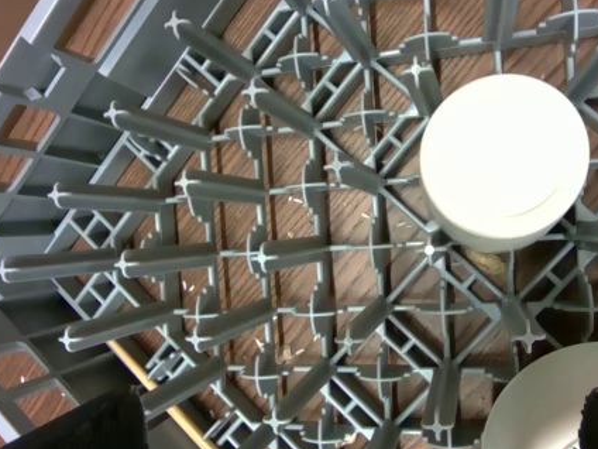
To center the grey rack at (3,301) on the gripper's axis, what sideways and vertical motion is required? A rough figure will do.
23 cm to the left, 8 cm down

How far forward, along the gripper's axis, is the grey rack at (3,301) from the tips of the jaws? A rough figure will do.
18 cm

